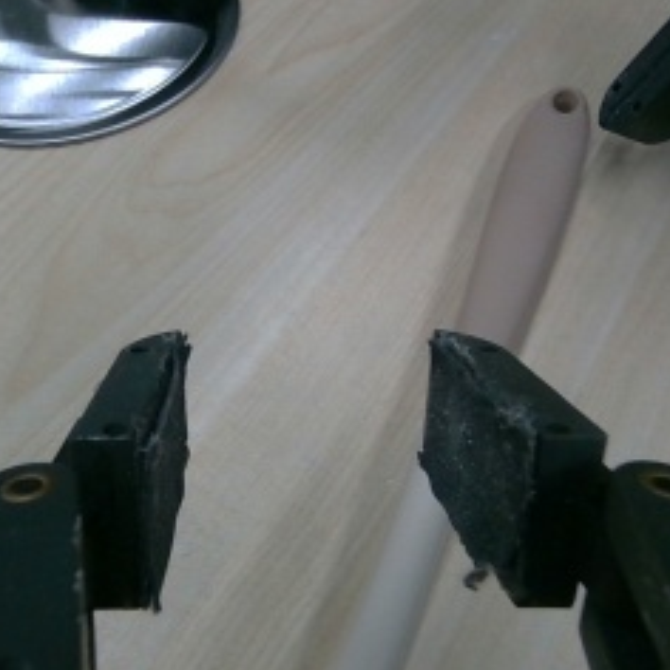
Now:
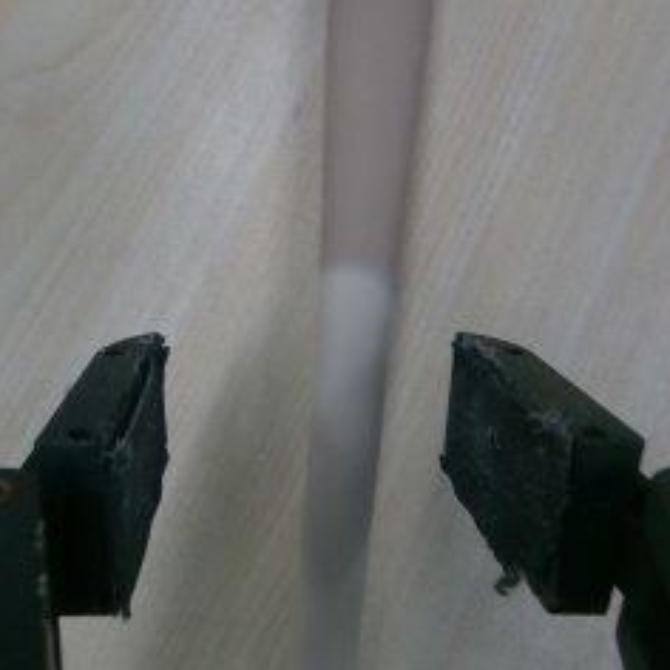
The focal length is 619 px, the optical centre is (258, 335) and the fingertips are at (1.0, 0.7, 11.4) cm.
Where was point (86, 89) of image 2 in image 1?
[217, 198]
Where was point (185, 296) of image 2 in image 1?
[264, 341]
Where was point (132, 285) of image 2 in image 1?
[225, 328]
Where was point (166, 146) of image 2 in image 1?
[266, 241]
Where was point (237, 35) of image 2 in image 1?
[327, 181]
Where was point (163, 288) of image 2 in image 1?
[248, 333]
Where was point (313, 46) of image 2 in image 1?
[379, 196]
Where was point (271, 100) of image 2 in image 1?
[344, 224]
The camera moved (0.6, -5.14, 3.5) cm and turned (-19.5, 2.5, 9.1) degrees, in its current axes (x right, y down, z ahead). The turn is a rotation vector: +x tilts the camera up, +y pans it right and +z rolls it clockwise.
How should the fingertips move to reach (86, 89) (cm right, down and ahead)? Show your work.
Same point in image 1: (217, 198)
Lens distortion: small
Without the rotation = (217, 198) rotated by (19.5, -2.5, -9.1) degrees = (138, -39)
Parallax in y = -39 - 89 = -128 px
Pixels from centre = -39 - 335 = -374 px
Depth = (focal length · move down - pixels from centre · move ahead) / parallax = (619 · (-5.14) - (-374) · 3.5) / (-128) = (-3181.66 - (-1309)) / (-128) = -1872.66 / (-128) = 14.6 cm
Right of the camera = (x - centre x) · depth / focal length = (86 - 258) · 14.6 / 619 = -4.1 cm
Down from the camera = (y - centre y) · depth / focal length = (89 - 335) · 14.6 / 619 = -5.8 cm
Offset = (right, down, depth) - fingertips = (-4.1, -5.8, 14.6) - (1.0, 0.7, 11.4) = (-5.1, -6.5, 3.2) cm
If I closed now, would that point be between the fingertips? no
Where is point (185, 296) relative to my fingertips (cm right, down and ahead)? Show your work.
Same point in image 1: (264, 341)
Lens distortion: small
Without the rotation = (264, 341) rotated by (19.5, -2.5, -9.1) degrees = (220, 125)
Parallax in y = 125 - 296 = -171 px
Pixels from centre = 125 - 335 = -210 px
Depth = (focal length · move down - pixels from centre · move ahead) / parallax = (619 · (-5.14) - (-210) · 3.5) / (-171) = (-3181.66 - (-735)) / (-171) = -2446.66 / (-171) = 14.3 cm
Right of the camera = (x - centre x) · depth / focal length = (185 - 258) · 14.3 / 619 = -1.7 cm
Down from the camera = (y - centre y) · depth / focal length = (296 - 335) · 14.3 / 619 = -0.9 cm
Offset = (right, down, depth) - fingertips = (-1.7, -0.9, 14.3) - (1.0, 0.7, 11.4) = (-2.7, -1.6, 2.9) cm
If I closed now, would that point be between the fingertips? no
